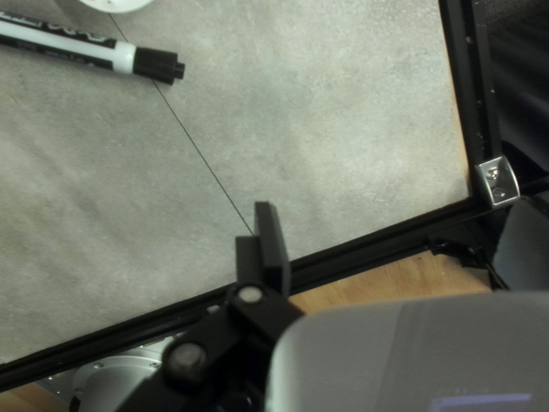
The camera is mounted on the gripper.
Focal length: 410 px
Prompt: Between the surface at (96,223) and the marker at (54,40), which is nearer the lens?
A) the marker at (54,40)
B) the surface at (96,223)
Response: A

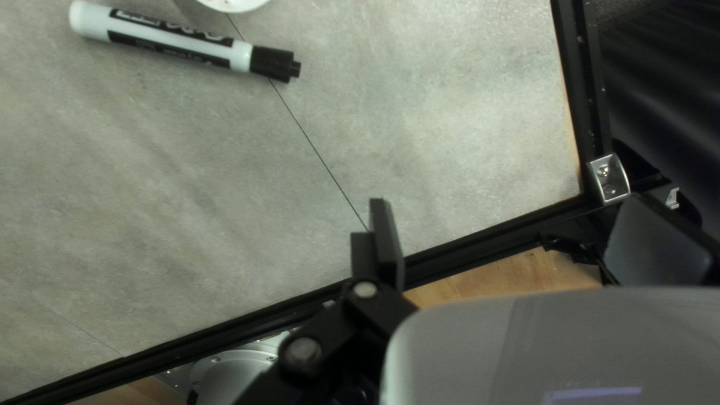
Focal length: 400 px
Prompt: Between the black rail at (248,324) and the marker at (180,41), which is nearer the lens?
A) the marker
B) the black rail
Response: A

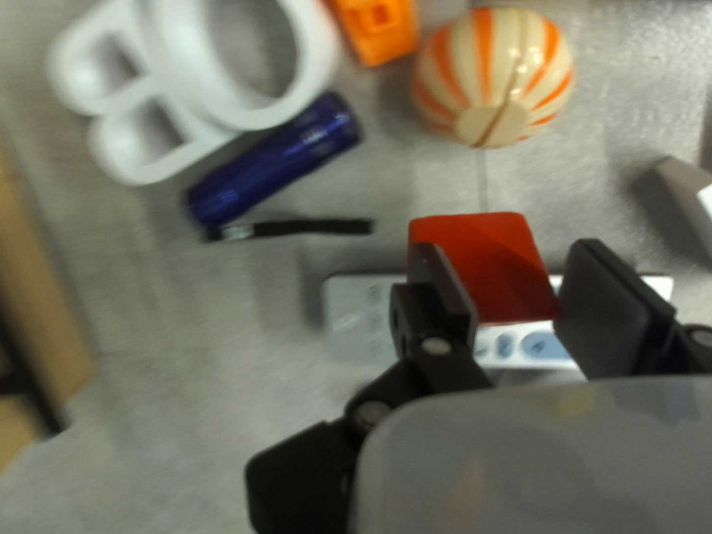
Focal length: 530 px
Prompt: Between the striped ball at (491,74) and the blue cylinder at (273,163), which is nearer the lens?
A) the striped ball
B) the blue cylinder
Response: A

